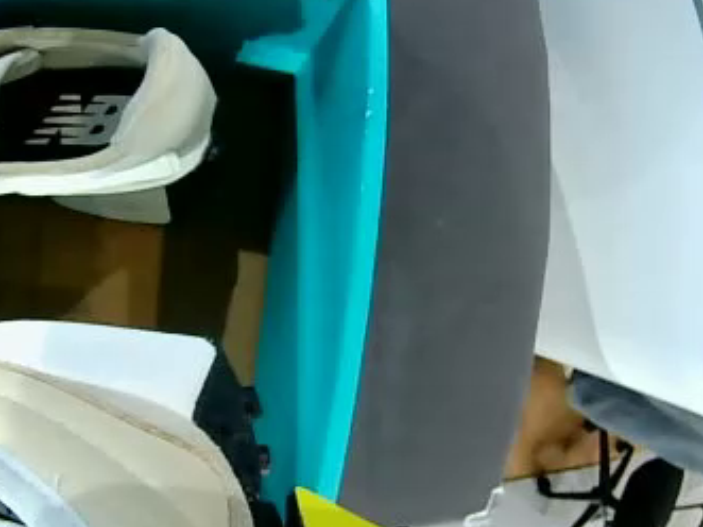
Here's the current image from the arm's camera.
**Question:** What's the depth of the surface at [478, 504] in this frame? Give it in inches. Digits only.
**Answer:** 14.3

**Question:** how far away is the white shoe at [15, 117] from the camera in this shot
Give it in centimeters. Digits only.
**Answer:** 18.3

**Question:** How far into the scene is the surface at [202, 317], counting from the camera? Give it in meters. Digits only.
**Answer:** 0.262

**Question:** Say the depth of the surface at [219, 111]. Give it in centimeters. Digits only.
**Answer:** 26.1

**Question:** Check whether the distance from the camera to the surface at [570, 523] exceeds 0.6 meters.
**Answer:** Yes

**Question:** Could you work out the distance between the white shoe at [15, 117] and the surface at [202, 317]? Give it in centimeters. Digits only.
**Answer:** 16.4

